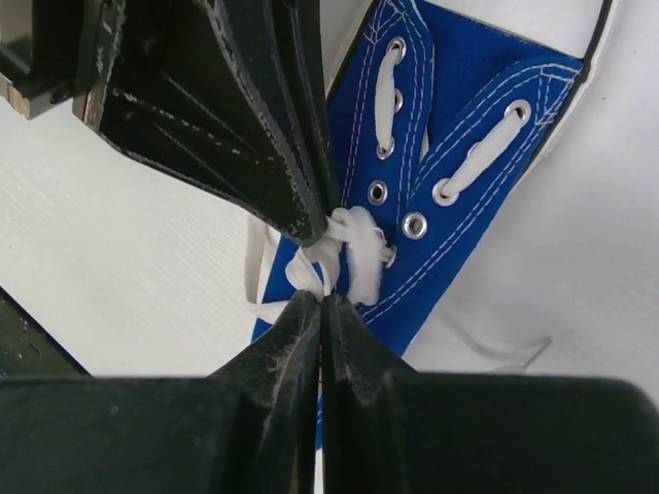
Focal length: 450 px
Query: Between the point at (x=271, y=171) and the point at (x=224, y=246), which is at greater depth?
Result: the point at (x=224, y=246)
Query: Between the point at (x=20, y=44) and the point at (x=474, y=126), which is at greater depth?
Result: the point at (x=474, y=126)
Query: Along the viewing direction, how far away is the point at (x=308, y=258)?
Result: 15.5 centimetres
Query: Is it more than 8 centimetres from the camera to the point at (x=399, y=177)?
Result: yes
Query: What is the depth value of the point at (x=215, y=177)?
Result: 14.8 centimetres
